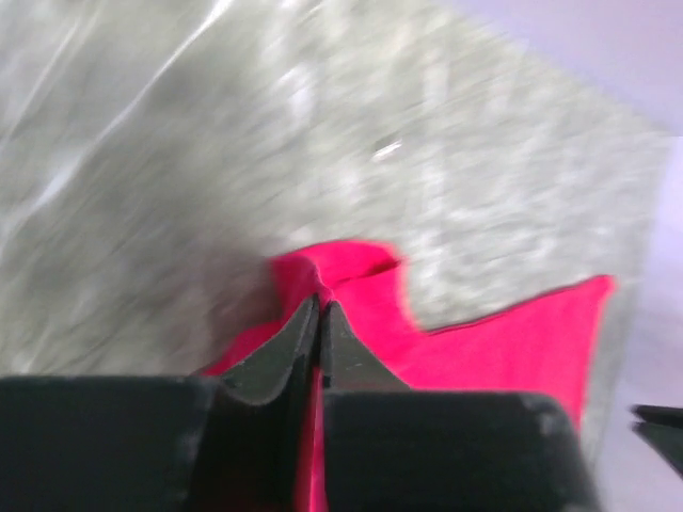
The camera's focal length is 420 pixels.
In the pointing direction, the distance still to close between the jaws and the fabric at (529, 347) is 116 mm.
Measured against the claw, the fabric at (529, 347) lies right.
